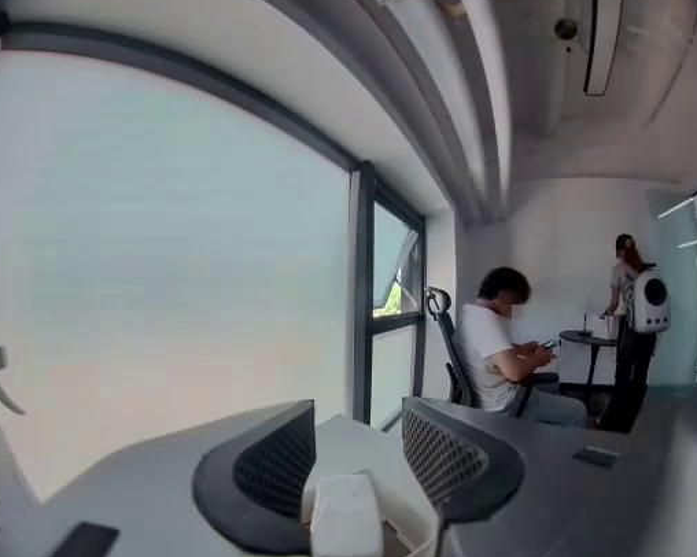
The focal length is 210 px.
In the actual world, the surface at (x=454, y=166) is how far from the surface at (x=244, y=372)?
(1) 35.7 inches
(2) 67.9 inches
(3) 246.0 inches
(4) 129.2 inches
2
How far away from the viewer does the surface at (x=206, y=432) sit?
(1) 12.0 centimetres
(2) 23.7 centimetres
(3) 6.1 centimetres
3
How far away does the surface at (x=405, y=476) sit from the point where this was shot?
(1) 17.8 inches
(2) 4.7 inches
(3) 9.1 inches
3
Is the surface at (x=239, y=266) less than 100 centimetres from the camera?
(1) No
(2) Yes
2
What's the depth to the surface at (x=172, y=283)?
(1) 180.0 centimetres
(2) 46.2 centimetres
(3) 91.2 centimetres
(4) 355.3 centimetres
2
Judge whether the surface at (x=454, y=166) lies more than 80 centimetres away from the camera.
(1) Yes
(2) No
1
